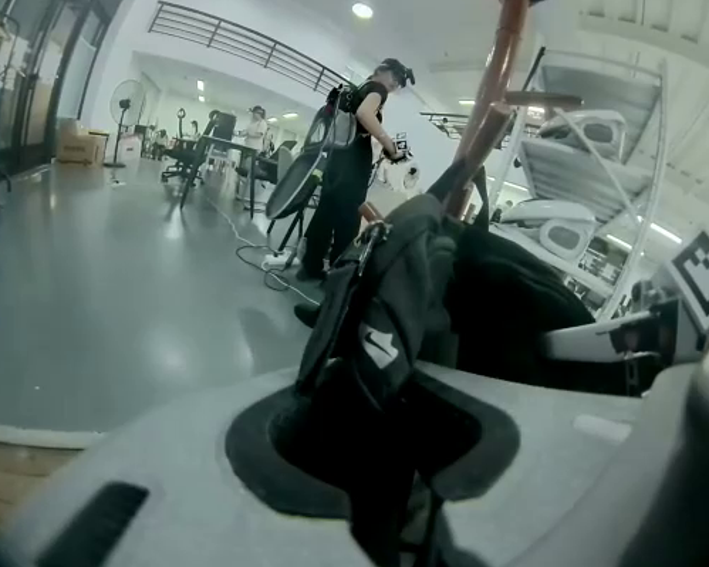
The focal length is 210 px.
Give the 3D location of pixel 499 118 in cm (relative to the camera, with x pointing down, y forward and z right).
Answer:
(-11.7, 10.7, 10.4)

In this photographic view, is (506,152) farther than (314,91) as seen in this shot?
No

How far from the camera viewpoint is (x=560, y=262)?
587 millimetres

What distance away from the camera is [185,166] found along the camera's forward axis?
2.433m

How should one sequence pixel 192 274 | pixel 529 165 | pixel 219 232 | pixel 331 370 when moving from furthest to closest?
pixel 219 232
pixel 192 274
pixel 529 165
pixel 331 370

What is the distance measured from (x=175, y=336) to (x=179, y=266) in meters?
0.570

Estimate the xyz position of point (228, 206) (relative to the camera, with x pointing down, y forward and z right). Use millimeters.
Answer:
(-879, 2266, -1527)

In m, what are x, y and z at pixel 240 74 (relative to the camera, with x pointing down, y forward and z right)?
(-4.702, 3.269, -2.759)

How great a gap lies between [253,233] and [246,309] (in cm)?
103.8

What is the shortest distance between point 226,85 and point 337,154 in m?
5.296

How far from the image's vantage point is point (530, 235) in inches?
26.57

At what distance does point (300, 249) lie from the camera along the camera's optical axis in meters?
1.457

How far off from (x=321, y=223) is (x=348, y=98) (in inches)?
28.55

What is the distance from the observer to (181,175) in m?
2.503

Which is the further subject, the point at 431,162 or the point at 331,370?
the point at 431,162

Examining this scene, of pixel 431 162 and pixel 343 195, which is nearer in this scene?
pixel 343 195

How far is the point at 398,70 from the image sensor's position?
0.846 m

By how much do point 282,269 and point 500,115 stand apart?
57.23 inches

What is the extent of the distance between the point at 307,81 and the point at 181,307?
6.403 m

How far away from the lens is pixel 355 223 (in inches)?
48.52

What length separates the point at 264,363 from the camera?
807 mm

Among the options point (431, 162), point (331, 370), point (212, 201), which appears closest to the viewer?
point (331, 370)

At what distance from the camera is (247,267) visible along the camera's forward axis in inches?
52.41
